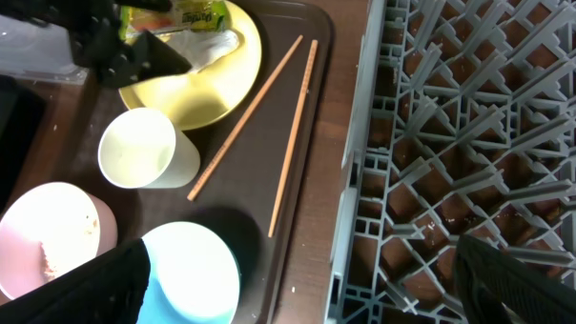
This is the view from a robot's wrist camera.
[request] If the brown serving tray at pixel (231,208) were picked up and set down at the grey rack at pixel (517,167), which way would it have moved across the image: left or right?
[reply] Right
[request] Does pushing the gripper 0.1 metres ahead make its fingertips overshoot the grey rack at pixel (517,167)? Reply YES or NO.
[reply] NO
